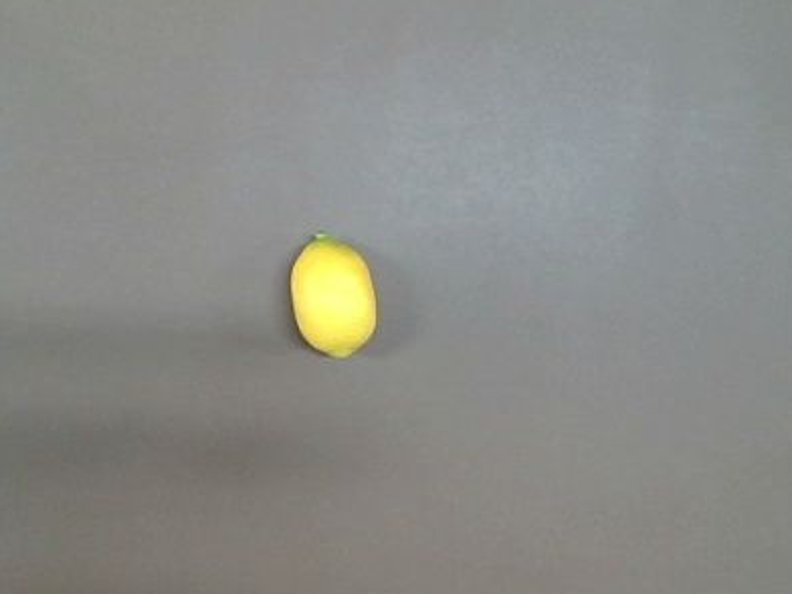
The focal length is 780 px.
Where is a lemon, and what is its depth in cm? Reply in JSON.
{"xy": [336, 308], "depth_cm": 55.5}
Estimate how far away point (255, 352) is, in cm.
61.9
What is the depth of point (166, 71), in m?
0.591
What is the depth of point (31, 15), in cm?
58.5
